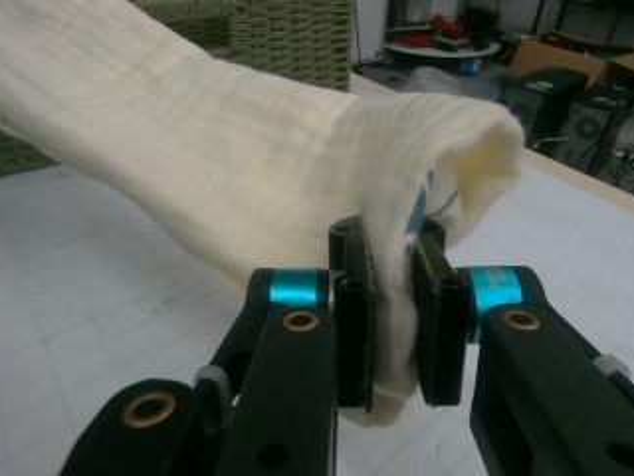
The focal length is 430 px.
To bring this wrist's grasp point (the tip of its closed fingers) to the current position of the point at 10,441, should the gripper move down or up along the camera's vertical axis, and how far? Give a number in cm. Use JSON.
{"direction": "down", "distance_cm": 8.1}

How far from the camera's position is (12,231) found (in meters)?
0.306

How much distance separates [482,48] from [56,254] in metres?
3.097

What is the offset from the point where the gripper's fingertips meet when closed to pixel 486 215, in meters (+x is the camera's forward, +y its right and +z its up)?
(0.224, 0.120, 0.024)

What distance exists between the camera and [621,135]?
2047 millimetres

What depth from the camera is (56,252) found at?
0.288 metres

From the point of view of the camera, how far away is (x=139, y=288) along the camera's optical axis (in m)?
0.264

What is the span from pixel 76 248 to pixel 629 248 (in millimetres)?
391

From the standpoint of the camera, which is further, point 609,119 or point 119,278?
point 609,119

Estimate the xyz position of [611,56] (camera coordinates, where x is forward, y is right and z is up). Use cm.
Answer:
(220.2, 157.1, 96.8)

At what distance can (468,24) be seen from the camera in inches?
116.05

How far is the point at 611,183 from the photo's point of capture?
1.684 m

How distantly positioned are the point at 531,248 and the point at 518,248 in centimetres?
1.1

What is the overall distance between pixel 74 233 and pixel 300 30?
300mm

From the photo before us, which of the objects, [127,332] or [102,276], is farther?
[102,276]

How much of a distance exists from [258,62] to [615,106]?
1.514 meters

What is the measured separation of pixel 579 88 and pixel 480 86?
3.570ft

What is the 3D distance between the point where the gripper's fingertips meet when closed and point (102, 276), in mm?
218

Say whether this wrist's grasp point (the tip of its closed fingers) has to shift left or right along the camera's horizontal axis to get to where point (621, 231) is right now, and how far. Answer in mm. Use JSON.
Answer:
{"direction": "right", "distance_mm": 224}

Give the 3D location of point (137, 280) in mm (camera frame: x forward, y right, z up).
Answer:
(270, -110, -26)

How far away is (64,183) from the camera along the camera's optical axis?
0.353 meters

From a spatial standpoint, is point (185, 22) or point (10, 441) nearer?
point (10, 441)

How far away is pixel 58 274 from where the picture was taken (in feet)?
0.892

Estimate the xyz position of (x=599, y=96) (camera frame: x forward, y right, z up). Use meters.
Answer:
(1.516, 1.035, 0.519)

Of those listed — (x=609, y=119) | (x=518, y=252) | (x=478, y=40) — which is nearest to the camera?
(x=518, y=252)

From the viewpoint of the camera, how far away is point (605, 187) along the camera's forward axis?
1.369ft

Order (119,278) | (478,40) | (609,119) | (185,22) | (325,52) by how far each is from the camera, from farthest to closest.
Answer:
(478,40), (609,119), (325,52), (185,22), (119,278)
